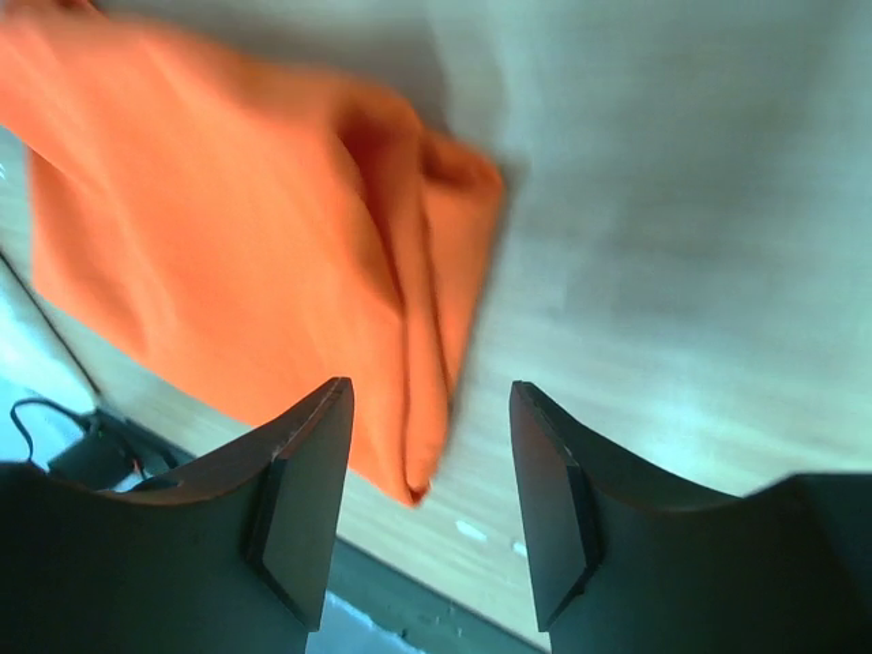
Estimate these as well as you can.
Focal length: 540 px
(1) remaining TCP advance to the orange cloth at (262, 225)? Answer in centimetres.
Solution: 5.6 cm
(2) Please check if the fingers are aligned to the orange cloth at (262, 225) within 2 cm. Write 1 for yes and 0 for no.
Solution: 0
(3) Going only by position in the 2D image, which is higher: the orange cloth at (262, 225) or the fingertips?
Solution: the orange cloth at (262, 225)
